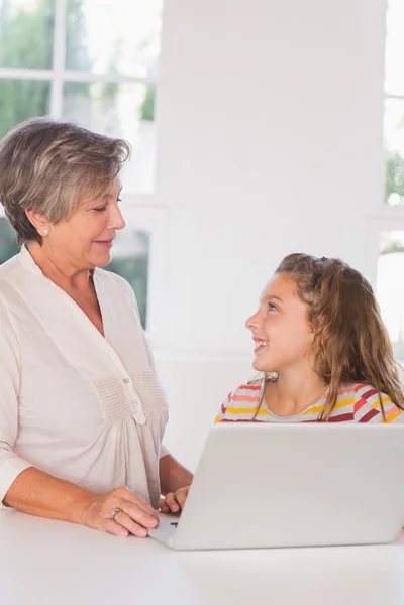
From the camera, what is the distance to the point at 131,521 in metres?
1.68

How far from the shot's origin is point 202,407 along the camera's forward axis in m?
3.95

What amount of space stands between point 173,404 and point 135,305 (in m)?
1.58

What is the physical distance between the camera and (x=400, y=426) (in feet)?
4.96

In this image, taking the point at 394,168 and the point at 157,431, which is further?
the point at 394,168

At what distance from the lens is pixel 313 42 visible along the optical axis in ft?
13.2

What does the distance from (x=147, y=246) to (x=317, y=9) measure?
119 centimetres

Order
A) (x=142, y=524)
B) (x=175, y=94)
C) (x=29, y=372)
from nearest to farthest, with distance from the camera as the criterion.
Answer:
(x=142, y=524)
(x=29, y=372)
(x=175, y=94)

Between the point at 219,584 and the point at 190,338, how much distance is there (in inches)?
103

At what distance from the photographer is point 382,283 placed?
13.9 ft

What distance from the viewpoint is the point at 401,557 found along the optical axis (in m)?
1.62

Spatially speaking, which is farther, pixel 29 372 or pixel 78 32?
pixel 78 32

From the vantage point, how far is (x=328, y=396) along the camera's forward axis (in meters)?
2.16

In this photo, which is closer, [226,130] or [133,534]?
[133,534]

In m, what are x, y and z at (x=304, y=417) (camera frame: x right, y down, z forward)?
(0.22, 0.25, 2.17)

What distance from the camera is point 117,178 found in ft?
7.21

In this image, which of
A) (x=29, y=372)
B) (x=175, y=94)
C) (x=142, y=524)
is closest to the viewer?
(x=142, y=524)

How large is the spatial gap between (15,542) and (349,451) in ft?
1.85

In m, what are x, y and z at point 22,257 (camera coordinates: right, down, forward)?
(-0.39, -0.10, 2.15)

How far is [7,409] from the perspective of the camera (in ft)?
6.30

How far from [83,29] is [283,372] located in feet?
7.66

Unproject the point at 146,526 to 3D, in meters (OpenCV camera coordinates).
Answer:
(-0.09, 0.38, 1.68)

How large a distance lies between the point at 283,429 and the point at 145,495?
762mm
